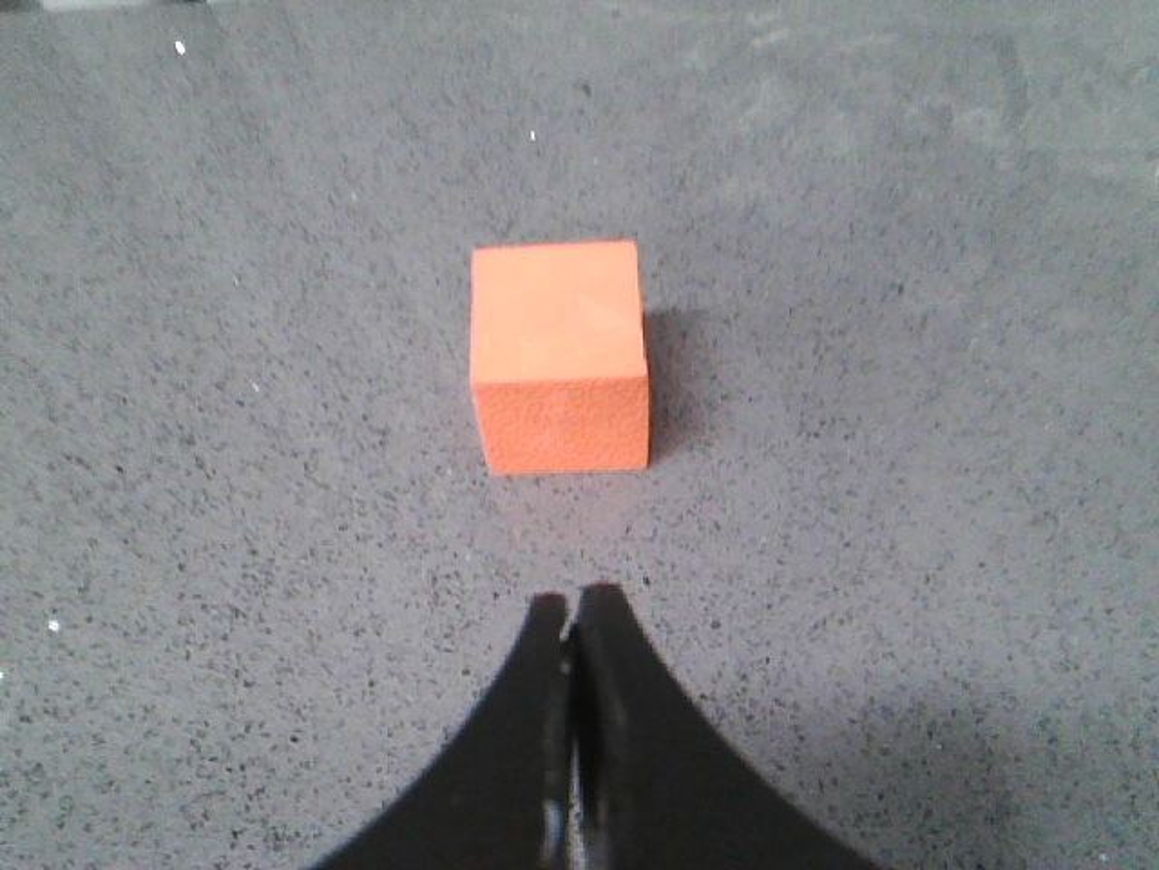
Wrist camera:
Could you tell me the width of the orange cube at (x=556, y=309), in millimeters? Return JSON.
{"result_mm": 57}
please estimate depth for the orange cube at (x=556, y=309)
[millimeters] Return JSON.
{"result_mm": 305}
